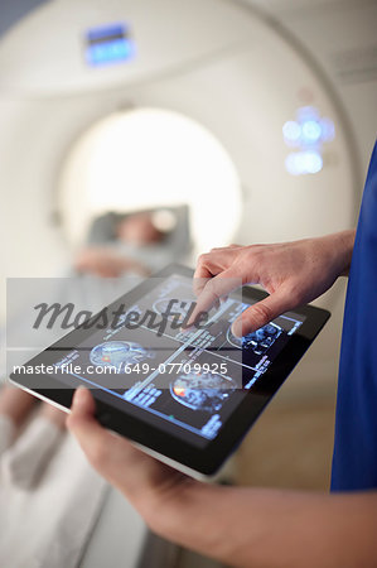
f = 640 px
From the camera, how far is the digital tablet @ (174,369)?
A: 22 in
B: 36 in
A: 22 in
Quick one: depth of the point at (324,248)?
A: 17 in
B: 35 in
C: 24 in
C: 24 in
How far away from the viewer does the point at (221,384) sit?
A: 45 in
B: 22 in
B: 22 in
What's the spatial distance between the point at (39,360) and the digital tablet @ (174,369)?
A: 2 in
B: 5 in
B: 5 in
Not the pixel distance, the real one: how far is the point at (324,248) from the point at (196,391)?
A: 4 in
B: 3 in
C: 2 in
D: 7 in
D: 7 in
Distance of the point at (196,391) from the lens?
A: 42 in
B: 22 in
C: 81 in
B: 22 in
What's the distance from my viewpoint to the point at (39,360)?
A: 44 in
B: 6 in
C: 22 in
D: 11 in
C: 22 in
